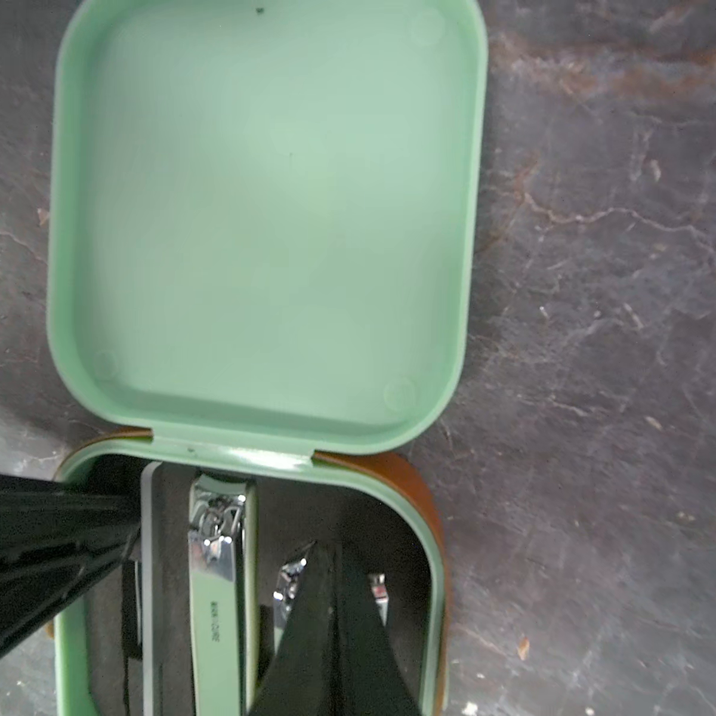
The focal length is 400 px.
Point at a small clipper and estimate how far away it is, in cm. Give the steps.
Position in the image: (224, 511)
Edge pixels: (190, 595), (254, 594)
Span in pixels = √((254 − 190)² + (595 − 594)²) = 64 px
True span ≈ 1.7 cm
Distance from the camera = focal length × true span / span in pixels = 400 × 1.7 / 64 = 10.6 cm
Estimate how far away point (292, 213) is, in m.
0.10
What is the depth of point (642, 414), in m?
0.10
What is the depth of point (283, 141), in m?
0.10
